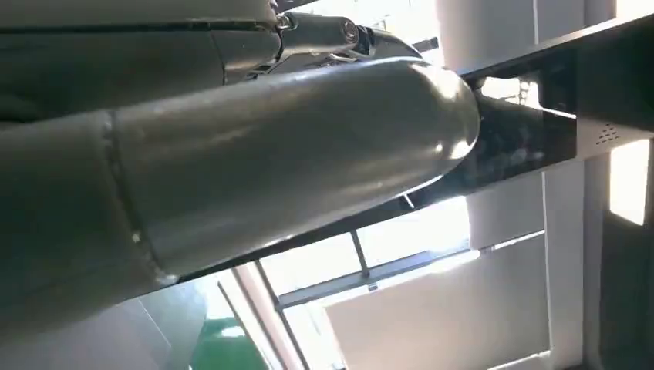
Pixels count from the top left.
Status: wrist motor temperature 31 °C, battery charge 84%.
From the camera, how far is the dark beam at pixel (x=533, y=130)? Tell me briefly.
It's about 38 centimeters away.
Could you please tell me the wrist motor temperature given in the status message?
31 °C
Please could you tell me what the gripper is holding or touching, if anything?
Possibly touching the dark beam; contact is unclear
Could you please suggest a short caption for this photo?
Robotic fingers near a dark beam
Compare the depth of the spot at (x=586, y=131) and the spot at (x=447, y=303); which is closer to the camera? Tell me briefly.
It looks like the spot at (x=586, y=131) is nearer.
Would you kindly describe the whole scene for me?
Smooth, dark grey robotic fingers reach in from the left, close to a long dark beam that runs diagonally across the view. Behind them are bright windows with pale panels or blinds, and a patch of green shows near the bottom. The view appears tilted, and the light from outside is very strong.
